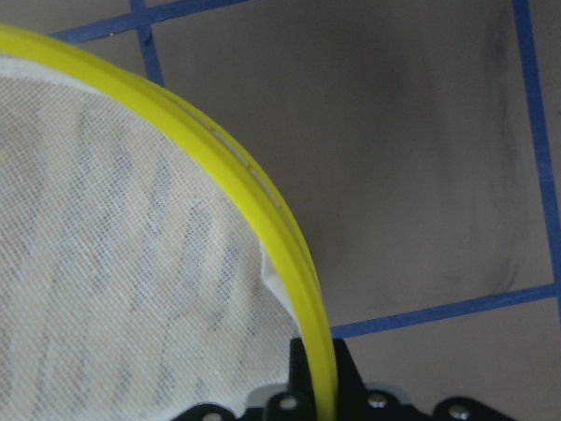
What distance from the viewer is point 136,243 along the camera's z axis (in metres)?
0.167

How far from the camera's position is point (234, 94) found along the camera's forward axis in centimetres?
28.5

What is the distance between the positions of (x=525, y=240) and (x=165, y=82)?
26.4 centimetres

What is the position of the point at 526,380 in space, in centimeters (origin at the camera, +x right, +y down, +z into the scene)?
(17.6, 12.2, 30.6)

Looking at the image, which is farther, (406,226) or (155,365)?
(406,226)

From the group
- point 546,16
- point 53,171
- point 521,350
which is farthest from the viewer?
point 521,350

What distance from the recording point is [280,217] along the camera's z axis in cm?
12.3

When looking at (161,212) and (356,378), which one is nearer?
(356,378)

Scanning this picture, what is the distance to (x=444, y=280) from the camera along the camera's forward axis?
29.8 centimetres

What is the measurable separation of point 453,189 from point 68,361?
243mm

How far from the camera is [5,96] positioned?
14.9 cm

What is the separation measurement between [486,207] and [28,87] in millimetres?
269

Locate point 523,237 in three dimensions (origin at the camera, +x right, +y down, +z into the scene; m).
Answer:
(0.165, 0.018, 0.291)

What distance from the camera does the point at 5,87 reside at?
147 mm

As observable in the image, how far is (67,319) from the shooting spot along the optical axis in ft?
0.561

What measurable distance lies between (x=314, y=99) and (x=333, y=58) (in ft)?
0.094

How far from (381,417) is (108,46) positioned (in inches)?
10.82

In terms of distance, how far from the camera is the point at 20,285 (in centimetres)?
16.8

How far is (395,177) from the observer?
289mm

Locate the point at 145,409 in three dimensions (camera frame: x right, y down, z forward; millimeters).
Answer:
(-53, 77, 170)

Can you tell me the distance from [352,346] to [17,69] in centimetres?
25.9

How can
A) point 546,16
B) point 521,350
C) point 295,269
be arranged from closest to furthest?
point 295,269 → point 546,16 → point 521,350

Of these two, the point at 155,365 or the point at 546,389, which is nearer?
the point at 155,365
